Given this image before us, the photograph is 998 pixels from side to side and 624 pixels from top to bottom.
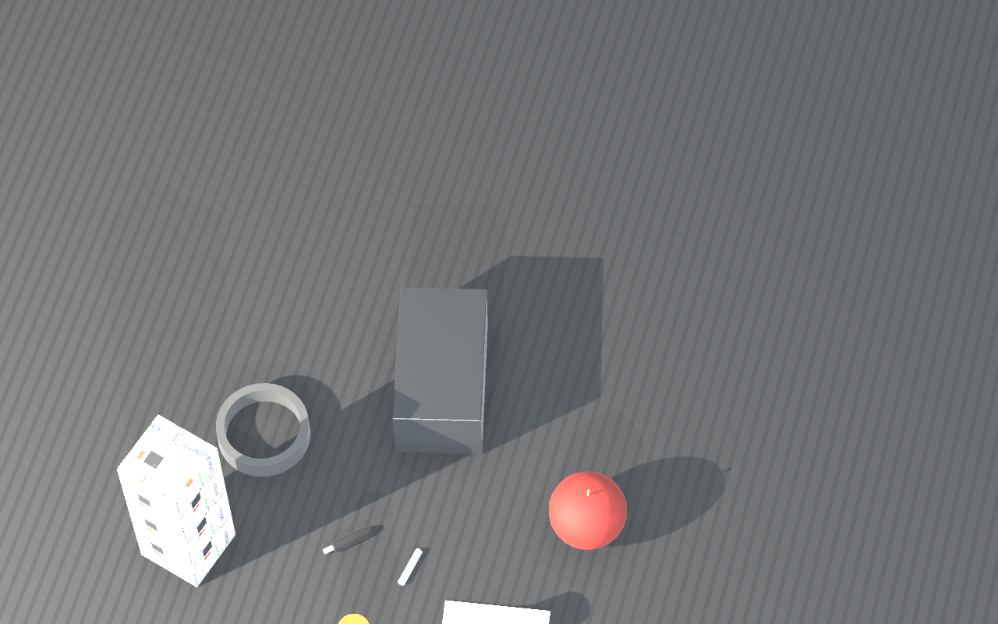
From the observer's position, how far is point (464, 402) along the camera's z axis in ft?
9.42

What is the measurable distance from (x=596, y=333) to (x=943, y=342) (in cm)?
35.3

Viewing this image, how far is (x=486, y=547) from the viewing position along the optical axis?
2.88 meters

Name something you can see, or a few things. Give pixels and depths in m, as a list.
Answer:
- box (440, 370): 2.888 m

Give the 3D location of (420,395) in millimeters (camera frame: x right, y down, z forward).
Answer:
(-77, 81, 2875)

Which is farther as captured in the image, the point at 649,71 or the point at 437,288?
the point at 649,71

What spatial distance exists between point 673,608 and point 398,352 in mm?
369

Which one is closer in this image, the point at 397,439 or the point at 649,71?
the point at 397,439

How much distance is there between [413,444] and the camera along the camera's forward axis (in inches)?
114.66

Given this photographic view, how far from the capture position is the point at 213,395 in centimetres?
296.1

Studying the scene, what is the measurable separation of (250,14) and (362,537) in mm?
642

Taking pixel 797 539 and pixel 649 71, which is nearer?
pixel 797 539

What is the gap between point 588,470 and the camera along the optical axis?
291.6 centimetres

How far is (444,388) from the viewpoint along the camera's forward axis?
2.88 meters

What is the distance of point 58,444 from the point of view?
293.6cm

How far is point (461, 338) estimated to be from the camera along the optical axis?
2905mm

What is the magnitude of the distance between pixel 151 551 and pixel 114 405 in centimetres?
18.2

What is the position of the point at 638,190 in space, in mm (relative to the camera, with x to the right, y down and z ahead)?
(146, -127, 3073)
